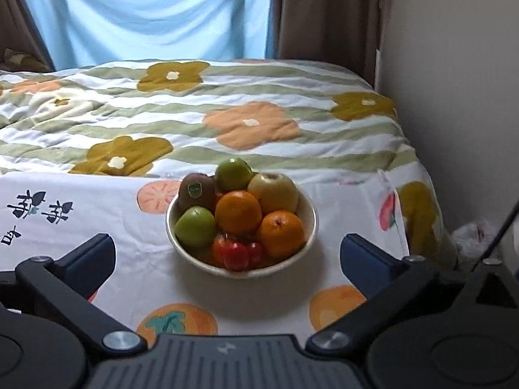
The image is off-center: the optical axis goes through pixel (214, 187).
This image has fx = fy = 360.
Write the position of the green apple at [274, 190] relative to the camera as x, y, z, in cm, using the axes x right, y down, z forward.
6.6, 4.9, 46.6
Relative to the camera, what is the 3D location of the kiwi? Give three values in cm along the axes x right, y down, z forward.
-3.6, 4.8, 47.8
